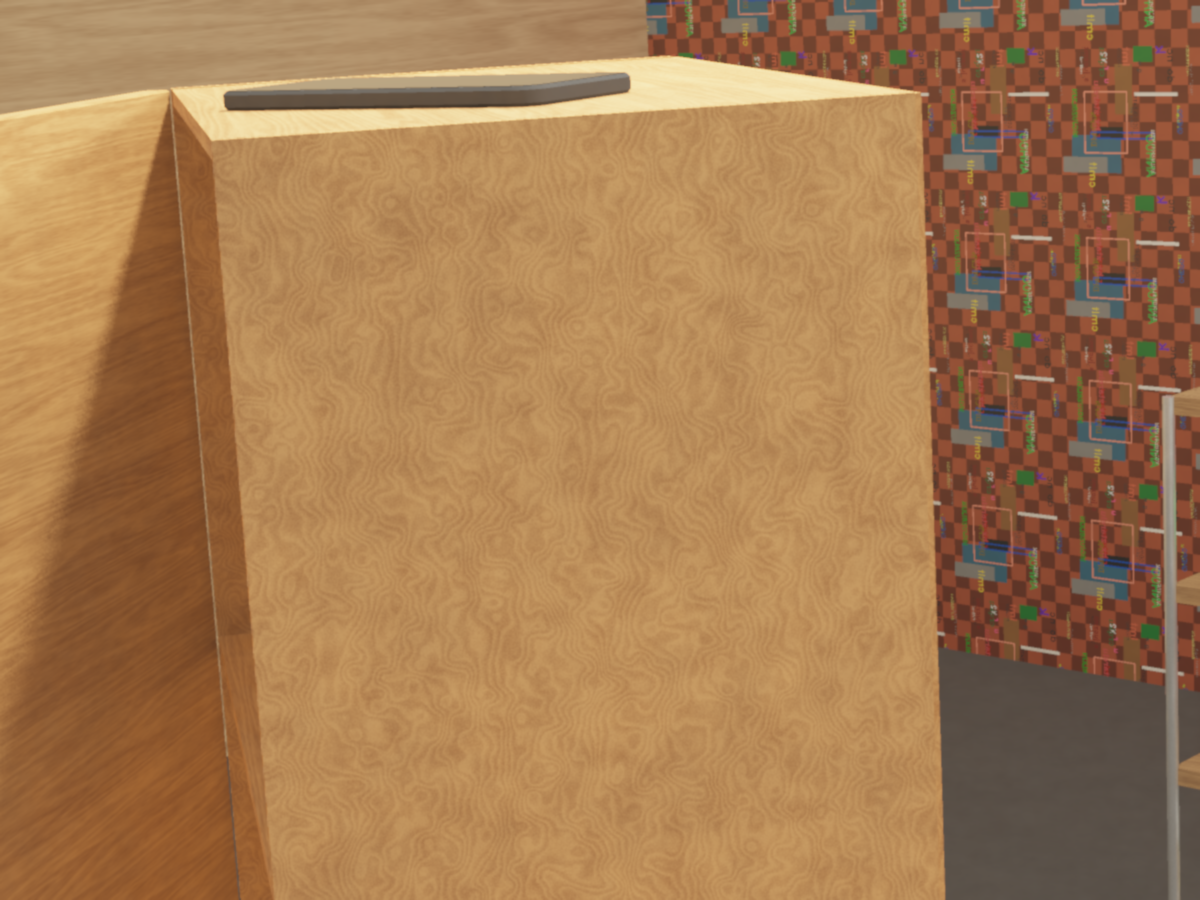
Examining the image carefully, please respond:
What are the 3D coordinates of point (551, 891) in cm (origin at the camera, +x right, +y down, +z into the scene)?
(-1.8, 16.5, 96.2)

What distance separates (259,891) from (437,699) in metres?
0.451

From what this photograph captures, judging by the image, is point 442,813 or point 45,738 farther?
point 45,738

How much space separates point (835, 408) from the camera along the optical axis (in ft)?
3.115

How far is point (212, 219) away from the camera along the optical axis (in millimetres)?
1283

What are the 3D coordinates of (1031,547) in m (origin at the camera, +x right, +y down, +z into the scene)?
(0.764, 0.173, 4.561)

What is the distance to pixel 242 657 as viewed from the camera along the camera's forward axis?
1.280 meters

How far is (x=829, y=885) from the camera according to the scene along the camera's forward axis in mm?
984

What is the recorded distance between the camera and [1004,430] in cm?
455.4

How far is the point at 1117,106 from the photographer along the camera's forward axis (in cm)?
428.5

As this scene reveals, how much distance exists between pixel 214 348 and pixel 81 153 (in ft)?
0.498

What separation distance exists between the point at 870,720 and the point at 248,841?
1.571ft

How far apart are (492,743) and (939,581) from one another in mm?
3824

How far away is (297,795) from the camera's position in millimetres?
936

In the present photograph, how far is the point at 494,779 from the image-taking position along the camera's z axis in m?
0.950

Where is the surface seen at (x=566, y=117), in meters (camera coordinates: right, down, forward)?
(-0.012, -0.118, 0.910)

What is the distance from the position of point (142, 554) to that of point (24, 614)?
12.3cm

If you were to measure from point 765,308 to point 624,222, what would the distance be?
0.062 m

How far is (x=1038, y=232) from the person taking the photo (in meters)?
4.433

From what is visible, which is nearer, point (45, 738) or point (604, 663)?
point (604, 663)

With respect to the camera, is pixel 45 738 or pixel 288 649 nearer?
pixel 288 649
